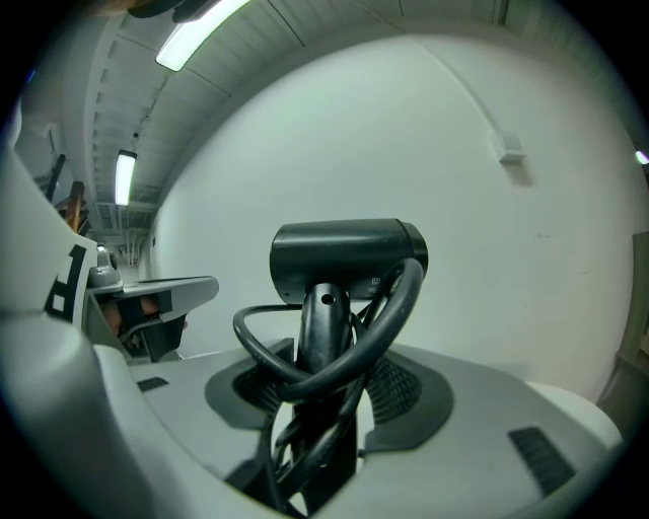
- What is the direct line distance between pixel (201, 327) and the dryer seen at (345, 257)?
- 128.7 cm
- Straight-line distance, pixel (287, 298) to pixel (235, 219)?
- 68.1 cm
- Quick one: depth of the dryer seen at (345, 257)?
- 10.5 cm
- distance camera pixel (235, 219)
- 63.3 cm
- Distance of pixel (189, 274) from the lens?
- 90.4 cm
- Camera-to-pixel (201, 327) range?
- 86.8 cm
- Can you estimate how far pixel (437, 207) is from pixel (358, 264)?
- 37.6 cm
